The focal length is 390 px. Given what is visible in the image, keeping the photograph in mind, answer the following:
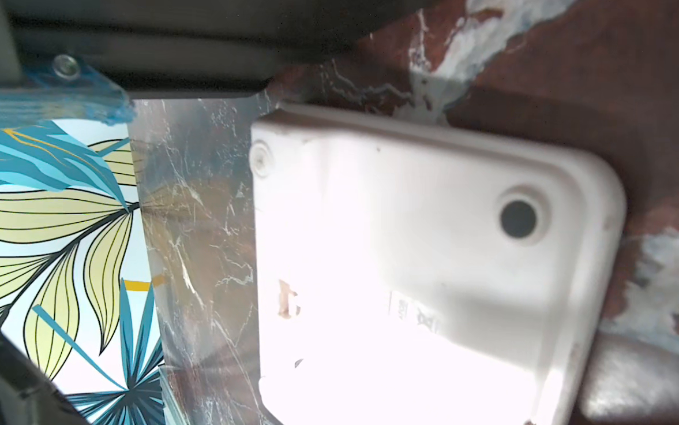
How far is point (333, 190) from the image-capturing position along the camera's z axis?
0.12 m

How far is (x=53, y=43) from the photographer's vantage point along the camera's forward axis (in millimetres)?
101

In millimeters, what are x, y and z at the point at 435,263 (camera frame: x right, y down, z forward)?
(24, 12, 93)

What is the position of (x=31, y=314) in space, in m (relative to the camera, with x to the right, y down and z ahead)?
(-0.436, 0.141, 0.603)

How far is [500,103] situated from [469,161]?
0.073ft

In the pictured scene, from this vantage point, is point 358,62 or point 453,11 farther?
point 358,62

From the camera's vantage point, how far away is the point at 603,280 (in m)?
0.07

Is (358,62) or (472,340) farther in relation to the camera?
(358,62)

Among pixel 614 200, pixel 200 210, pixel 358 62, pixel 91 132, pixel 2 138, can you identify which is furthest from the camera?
pixel 91 132

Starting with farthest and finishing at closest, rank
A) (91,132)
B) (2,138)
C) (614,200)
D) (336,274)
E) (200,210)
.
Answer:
(91,132), (2,138), (200,210), (336,274), (614,200)

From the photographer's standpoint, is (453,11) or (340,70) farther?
(340,70)

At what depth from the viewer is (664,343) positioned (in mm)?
69

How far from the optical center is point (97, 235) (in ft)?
2.07

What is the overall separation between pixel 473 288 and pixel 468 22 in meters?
0.06

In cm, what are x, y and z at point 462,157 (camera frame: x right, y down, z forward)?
(2.8, -1.1, 8.6)

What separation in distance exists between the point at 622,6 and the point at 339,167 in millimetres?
72

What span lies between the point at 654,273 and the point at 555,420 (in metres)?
0.04

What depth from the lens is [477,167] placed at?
8.4cm

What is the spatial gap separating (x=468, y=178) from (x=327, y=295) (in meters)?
0.06

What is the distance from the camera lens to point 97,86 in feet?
0.39

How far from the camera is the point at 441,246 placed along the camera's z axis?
0.09m

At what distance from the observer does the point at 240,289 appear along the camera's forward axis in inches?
11.20

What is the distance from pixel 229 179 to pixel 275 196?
14.4cm
